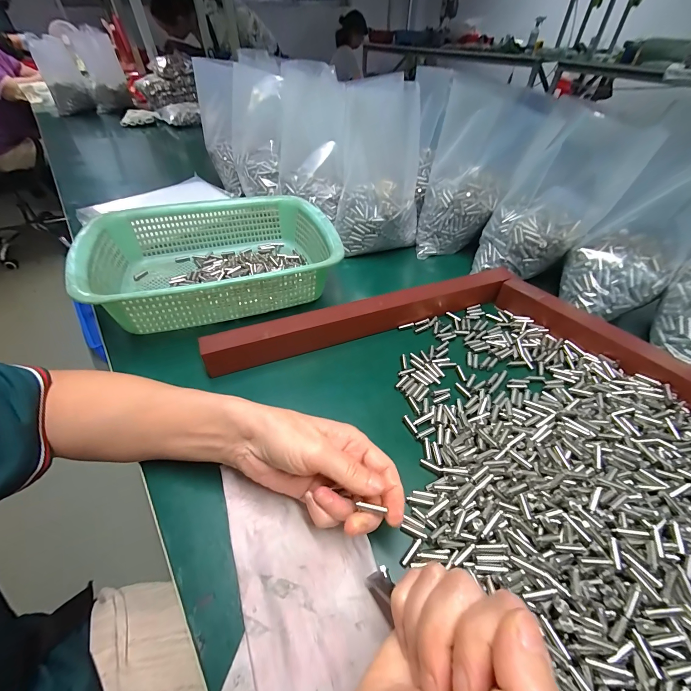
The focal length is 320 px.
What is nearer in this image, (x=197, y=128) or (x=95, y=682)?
(x=95, y=682)

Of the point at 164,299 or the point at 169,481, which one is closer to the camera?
the point at 169,481

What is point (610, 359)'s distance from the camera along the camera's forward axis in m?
0.343

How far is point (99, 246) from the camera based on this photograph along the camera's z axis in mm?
389

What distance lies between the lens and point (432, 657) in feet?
0.424

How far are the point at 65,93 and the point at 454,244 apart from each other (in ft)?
5.175

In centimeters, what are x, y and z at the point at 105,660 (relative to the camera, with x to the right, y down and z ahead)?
(-22.8, 29.9, 30.3)

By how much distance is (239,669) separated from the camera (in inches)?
7.29

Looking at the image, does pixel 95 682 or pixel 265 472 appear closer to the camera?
pixel 265 472

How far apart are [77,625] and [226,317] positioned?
34.0cm

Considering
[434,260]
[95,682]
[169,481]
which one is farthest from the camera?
[434,260]

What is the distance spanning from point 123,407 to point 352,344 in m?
0.233

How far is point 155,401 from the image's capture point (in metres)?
0.254

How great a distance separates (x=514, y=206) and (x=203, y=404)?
468mm

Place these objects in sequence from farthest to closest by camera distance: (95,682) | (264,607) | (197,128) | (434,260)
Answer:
(197,128)
(434,260)
(95,682)
(264,607)

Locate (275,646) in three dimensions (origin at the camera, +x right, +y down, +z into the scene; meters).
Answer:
(-0.042, 0.181, 0.191)

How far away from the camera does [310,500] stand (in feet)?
0.715

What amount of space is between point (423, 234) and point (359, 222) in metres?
0.115

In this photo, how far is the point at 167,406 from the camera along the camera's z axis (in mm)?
251

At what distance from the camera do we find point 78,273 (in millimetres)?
328

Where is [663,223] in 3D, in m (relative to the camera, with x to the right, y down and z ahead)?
(0.332, -0.127, 0.333)

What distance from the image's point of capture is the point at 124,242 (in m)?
0.450

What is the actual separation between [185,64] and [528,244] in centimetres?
139.6
